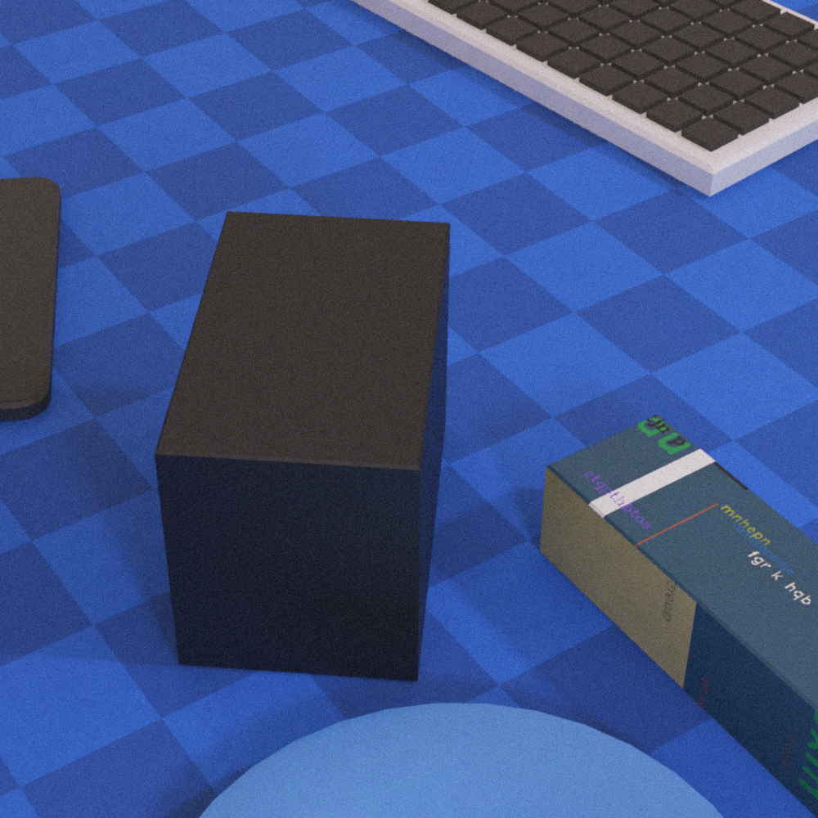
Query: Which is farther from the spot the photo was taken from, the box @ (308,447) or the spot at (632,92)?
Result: The spot at (632,92).
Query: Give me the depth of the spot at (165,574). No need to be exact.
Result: Approx. 530 millimeters.
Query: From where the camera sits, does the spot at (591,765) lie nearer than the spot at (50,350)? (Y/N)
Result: Y.
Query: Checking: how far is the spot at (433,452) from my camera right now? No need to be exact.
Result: Approx. 513 millimeters.
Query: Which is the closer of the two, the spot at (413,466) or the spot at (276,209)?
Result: The spot at (413,466).
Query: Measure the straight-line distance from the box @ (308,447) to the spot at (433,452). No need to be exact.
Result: Approx. 70 millimeters.
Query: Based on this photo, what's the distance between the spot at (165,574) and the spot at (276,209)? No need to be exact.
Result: Approx. 201 millimeters.
